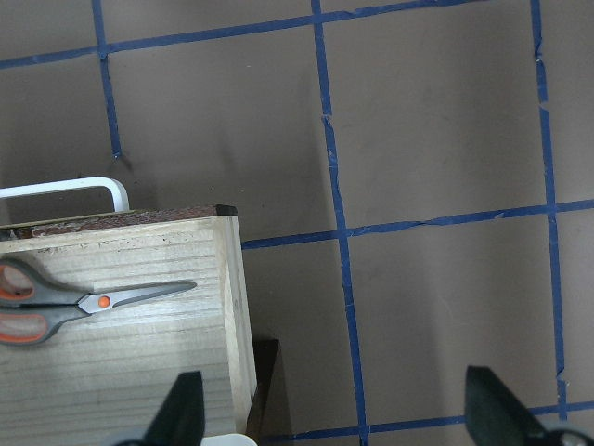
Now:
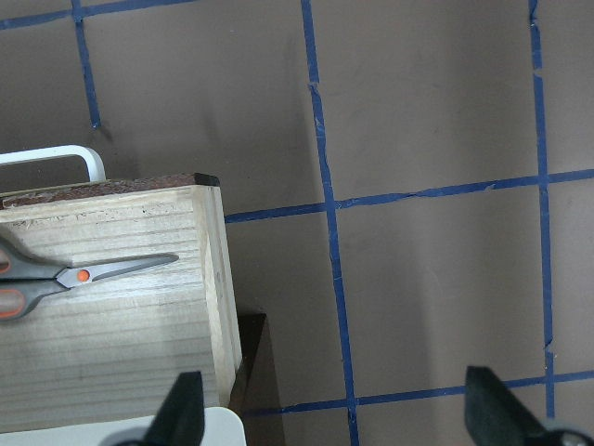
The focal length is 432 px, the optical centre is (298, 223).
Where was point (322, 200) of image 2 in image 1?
[334, 228]
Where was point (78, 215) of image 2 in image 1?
[101, 242]
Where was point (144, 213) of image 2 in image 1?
[164, 241]
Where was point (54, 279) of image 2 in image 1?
[76, 305]
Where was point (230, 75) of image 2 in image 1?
[247, 108]
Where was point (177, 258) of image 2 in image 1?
[195, 285]
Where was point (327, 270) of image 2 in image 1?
[339, 297]
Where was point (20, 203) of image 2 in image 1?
[50, 232]
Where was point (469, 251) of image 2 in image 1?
[479, 279]
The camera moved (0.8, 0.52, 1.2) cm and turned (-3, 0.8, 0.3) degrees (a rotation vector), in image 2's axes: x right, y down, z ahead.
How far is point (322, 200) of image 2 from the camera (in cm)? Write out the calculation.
In image 1: (334, 228)
Lens distortion: small
With the camera's turn undone = (334, 228) rotated by (3, -0.8, -0.3) degrees = (328, 205)
Parallax in x = 328 - 322 = 6 px, too small to triangulate
Depth by eye ≈ 48.4 cm
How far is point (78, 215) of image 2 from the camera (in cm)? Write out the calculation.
In image 1: (101, 242)
Lens distortion: small
With the camera's turn undone = (101, 242) rotated by (3, -0.8, -0.3) degrees = (94, 220)
Parallax in x = 94 - 78 = 16 px
Pixels from centre = 94 - 298 = -204 px
Depth = (focal length * move right - pixels from centre * move ahead) / parallax = (432 * 0.8 - (-204) * 1.2) / 16 = (345.6 - (-244.8)) / 16 = 590.4 / 16 = 36.9 cm
